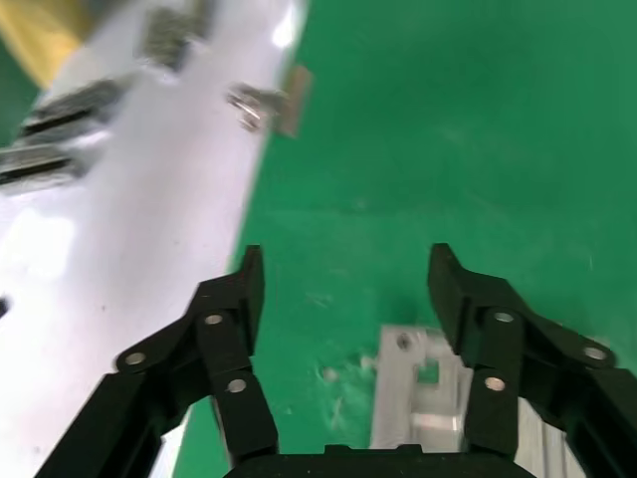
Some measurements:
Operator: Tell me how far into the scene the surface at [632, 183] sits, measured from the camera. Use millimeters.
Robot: 256mm.
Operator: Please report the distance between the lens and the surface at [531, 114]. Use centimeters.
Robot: 29cm.
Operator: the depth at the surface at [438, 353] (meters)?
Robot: 0.24m.
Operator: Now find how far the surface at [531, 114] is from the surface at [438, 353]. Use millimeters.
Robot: 178mm.
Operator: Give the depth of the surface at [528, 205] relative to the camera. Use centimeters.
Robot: 27cm.
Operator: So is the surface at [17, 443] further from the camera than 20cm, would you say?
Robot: Yes.
